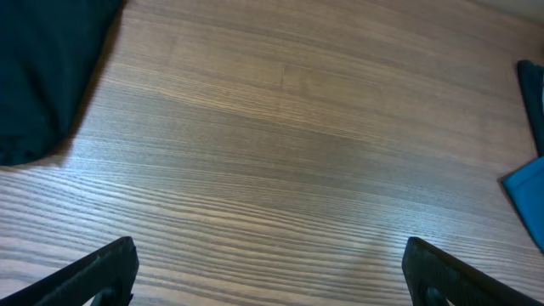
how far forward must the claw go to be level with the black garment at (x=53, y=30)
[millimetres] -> about 289 millimetres
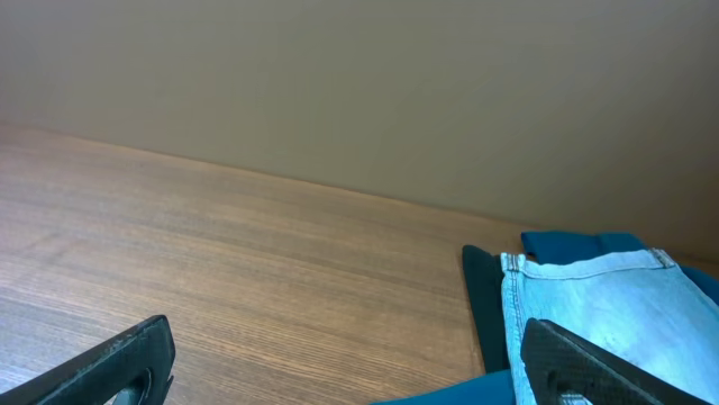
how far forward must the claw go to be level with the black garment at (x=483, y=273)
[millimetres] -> about 298 millimetres
